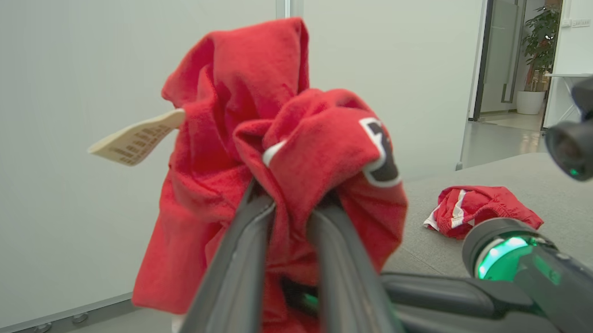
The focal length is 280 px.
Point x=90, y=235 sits 659 mm from the camera.
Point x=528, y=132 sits 3519 mm from the camera.
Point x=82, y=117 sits 585 mm from the camera.
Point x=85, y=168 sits 615 mm from the camera.
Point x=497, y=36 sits 4078 mm from the camera.
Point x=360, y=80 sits 972 mm from the camera.
